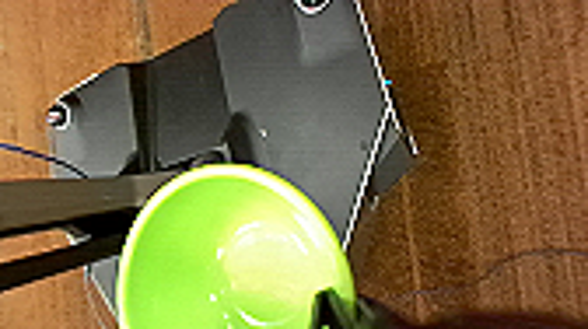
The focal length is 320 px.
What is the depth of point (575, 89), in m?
0.58
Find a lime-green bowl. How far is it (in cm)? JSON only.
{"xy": [232, 264], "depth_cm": 18.1}
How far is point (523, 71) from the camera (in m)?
0.60
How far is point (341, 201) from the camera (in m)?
0.40
